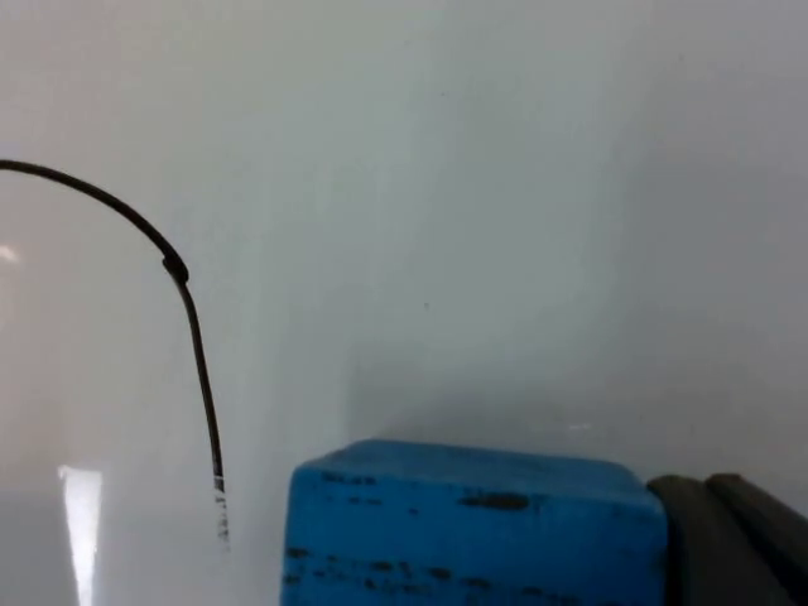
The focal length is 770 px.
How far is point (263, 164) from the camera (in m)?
0.168
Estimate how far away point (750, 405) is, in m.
0.146
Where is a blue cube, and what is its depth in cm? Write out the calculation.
Location: (397, 523)
Edge pixels: (287, 523), (665, 523)
Size in pixels = 665 - 287 = 378 px
Actual size ≈ 5.1 cm
Distance from the camera = focal length × actual size / size in pixels = 770 × 5.1 / 378 = 10.4 cm
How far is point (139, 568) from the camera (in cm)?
16.3
